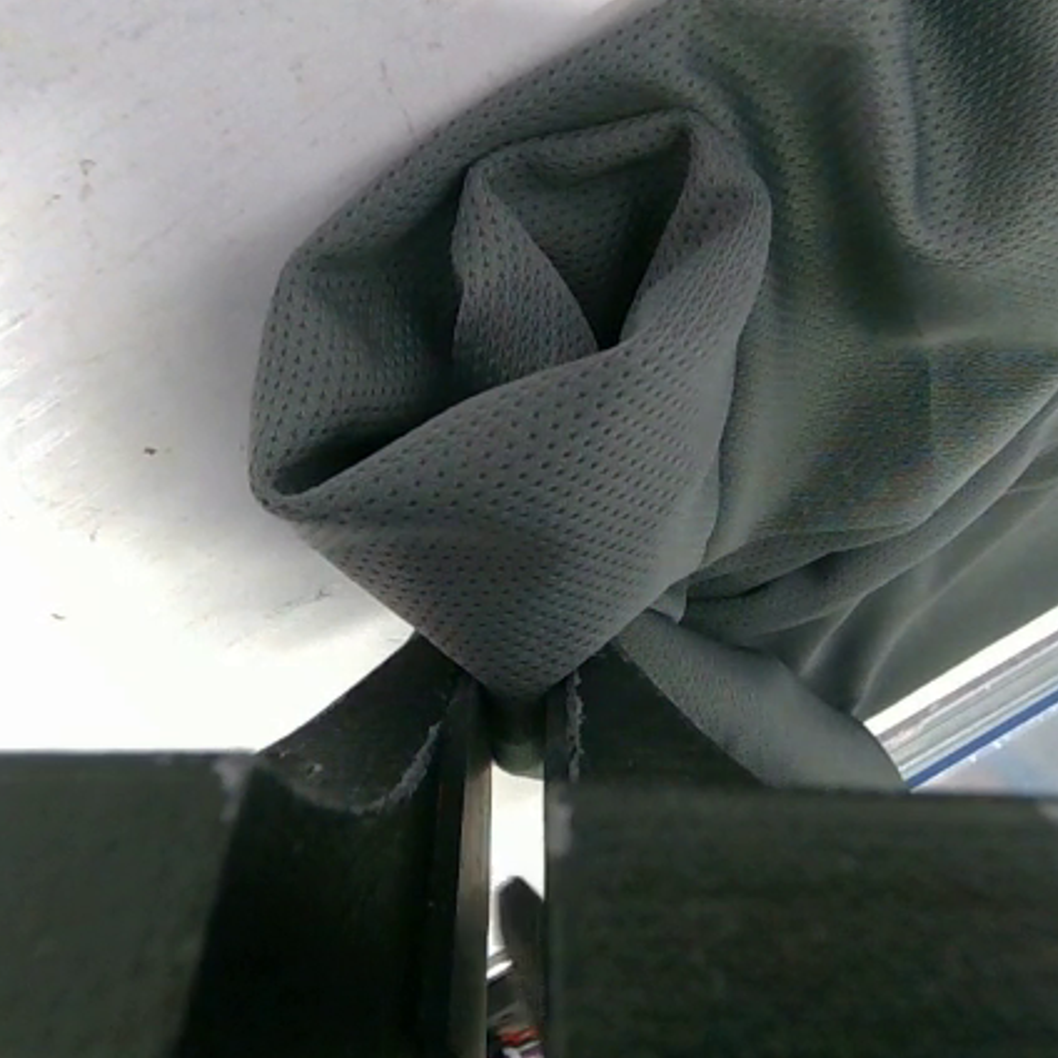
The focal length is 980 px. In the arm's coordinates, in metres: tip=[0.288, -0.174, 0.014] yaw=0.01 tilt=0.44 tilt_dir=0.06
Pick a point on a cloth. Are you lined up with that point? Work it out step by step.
Cloth: pixel (804, 330)
Where the gripper would land: (523, 563)
Gap right in the picture ≈ 0.035 m
Gap up in the picture ≈ 0.045 m
Picture right, in the arm's axes = (cos(yaw), sin(yaw)) = (cos(0.01), sin(0.01)) = (1.000, 0.010)
Picture up, in the arm's axes = (-sin(yaw), cos(yaw)) = (-0.010, 1.000)
Move = gap right · picture right + gap up · picture up = 0.035 · (1.000, 0.010) + 0.045 · (-0.010, 1.000) = (0.035, 0.045) m
New position = tip + move = (0.288, -0.174) + (0.035, 0.045) = (0.323, -0.129) m
Length of the move = √(0.035² + 0.045²) = 0.057 m
Lined up (within 0.02 m)? 0.057 ≥ 0.02, so no
